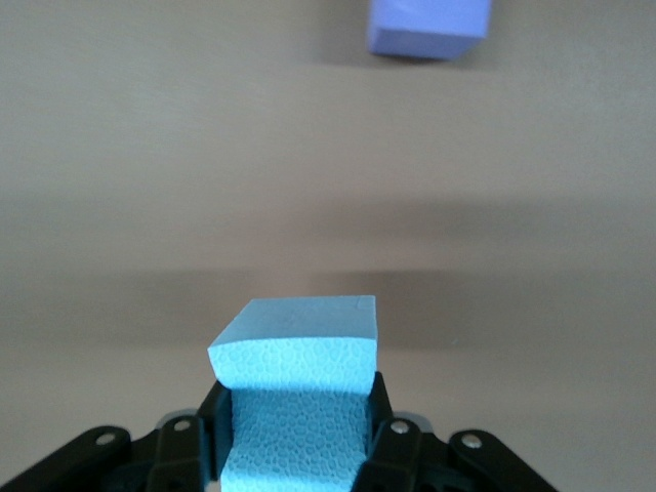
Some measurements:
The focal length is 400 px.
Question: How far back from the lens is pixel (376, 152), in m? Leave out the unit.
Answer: 0.289

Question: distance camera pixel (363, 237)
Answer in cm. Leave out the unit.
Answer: 30.5

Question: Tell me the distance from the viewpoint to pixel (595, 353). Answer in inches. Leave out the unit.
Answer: 13.0

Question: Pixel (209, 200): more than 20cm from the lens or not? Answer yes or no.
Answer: yes

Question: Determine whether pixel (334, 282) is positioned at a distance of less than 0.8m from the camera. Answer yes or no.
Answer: yes

